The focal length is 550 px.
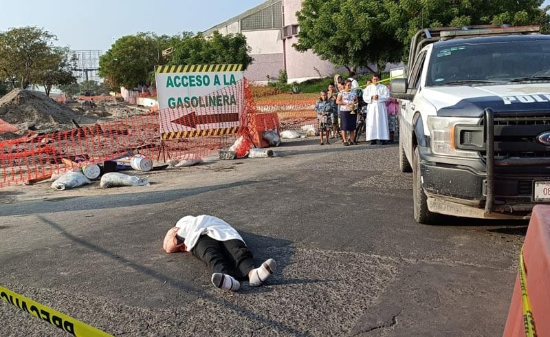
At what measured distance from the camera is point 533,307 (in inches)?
75.6

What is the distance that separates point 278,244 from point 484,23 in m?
28.8

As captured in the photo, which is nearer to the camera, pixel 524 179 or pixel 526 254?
pixel 526 254

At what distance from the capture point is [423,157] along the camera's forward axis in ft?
17.4

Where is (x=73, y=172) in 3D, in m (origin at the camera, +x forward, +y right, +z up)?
(11.17, -4.13, -0.08)

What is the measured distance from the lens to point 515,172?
4750 mm

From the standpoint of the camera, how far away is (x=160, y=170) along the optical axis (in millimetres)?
12414

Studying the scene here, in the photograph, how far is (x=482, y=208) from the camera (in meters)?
4.97

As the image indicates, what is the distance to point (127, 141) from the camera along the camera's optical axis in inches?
756

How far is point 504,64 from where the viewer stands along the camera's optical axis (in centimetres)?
621

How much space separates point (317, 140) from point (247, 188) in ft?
27.2

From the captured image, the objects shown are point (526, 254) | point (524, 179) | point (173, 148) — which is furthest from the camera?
point (173, 148)

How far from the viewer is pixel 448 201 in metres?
5.18

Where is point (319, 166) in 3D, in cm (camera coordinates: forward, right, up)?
(1046, 85, 3)

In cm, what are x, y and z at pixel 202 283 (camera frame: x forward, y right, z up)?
(445, -59, -94)

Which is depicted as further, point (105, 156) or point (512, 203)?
point (105, 156)

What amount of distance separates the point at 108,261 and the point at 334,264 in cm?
213

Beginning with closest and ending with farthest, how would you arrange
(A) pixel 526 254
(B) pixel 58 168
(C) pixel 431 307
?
1. (A) pixel 526 254
2. (C) pixel 431 307
3. (B) pixel 58 168

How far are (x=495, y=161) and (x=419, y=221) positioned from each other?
55.2 inches

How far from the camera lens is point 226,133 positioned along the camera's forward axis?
1427 centimetres

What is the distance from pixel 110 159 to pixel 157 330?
1070 centimetres

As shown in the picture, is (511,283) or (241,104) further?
(241,104)

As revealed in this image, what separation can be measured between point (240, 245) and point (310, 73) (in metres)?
53.9
